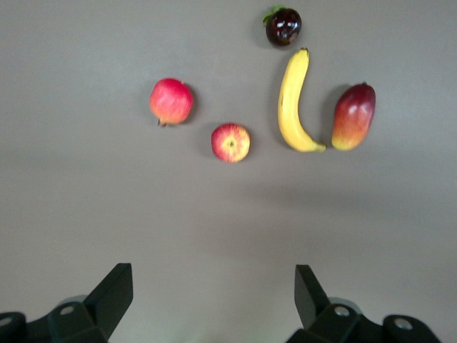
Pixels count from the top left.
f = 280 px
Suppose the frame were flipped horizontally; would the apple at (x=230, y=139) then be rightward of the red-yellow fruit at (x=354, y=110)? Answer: yes
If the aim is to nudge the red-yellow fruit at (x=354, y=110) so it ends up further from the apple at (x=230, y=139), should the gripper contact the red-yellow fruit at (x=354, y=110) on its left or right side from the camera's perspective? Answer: left
